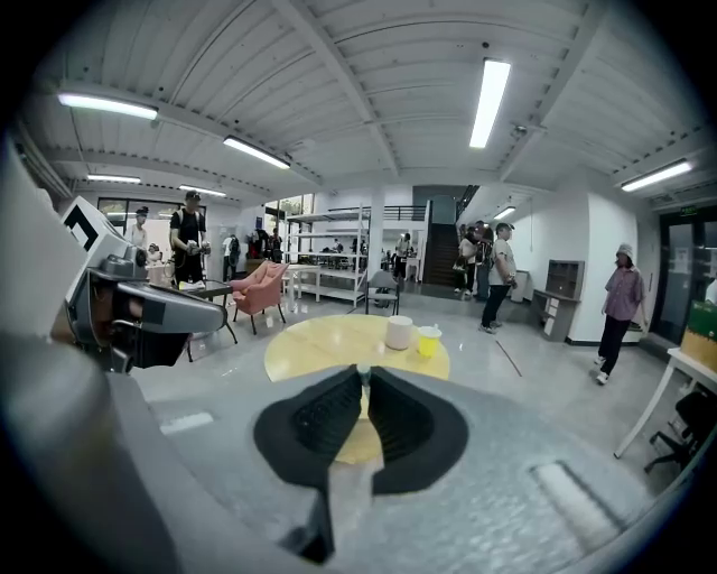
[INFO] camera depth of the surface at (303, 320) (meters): 2.62
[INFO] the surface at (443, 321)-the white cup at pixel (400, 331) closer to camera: white cup at pixel (400, 331)
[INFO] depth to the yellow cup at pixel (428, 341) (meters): 0.49
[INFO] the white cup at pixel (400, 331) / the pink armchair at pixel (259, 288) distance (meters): 2.06
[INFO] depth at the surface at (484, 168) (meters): 2.57
